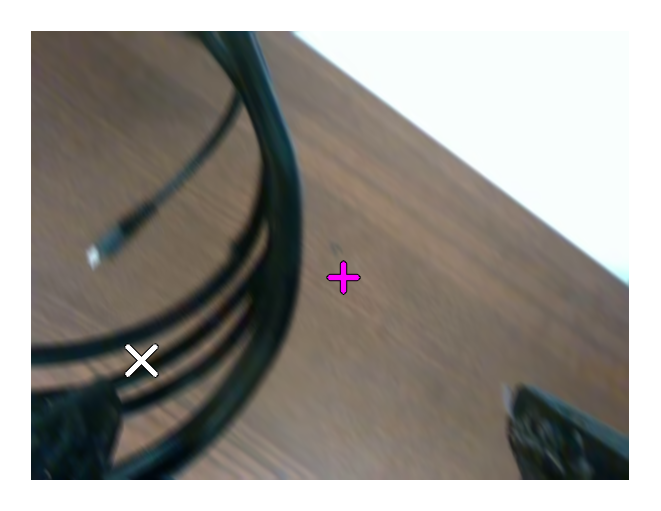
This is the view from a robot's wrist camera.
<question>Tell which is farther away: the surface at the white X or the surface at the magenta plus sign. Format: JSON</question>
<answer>{"result": "surface at the magenta plus sign"}</answer>
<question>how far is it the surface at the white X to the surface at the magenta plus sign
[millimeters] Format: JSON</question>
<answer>{"result_mm": 198}</answer>
